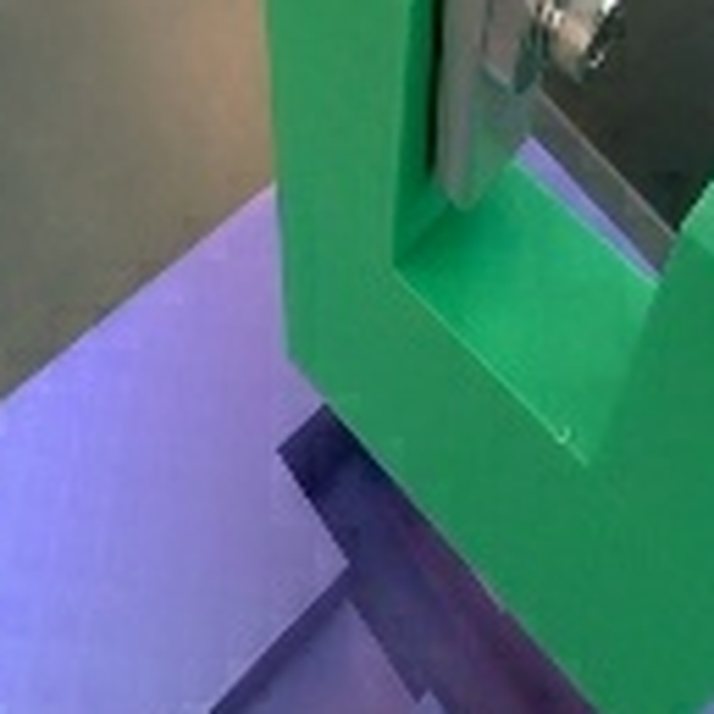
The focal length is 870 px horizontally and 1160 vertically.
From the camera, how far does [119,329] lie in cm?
27.8

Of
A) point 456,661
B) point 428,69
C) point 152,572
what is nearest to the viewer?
point 428,69

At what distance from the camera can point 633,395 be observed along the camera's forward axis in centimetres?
12.0

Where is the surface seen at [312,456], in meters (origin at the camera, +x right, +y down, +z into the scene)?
(-0.014, 0.024, 0.284)

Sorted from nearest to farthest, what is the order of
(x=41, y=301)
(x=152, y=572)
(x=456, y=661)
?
(x=152, y=572) < (x=456, y=661) < (x=41, y=301)

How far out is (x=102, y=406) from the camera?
0.268 meters

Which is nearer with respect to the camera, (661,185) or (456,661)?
(456,661)

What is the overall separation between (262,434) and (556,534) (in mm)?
130

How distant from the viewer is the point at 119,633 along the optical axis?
0.242 meters

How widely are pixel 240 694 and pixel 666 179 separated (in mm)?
241

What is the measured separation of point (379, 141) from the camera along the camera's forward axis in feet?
0.432

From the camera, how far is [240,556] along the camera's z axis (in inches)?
9.93

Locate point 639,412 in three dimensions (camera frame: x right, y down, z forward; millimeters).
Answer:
(39, 6, 121)

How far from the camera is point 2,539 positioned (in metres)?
0.250

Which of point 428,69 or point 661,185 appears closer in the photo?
point 428,69

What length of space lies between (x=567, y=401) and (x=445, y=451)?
0.034 metres

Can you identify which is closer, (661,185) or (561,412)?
(561,412)

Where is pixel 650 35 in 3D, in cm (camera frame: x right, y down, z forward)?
(12.1, -10.0, 35.1)

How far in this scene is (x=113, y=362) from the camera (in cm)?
27.4

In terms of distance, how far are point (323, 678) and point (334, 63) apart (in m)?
0.166

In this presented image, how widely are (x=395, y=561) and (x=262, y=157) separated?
153mm

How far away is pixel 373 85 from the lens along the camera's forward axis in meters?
0.126

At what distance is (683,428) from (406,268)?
52mm
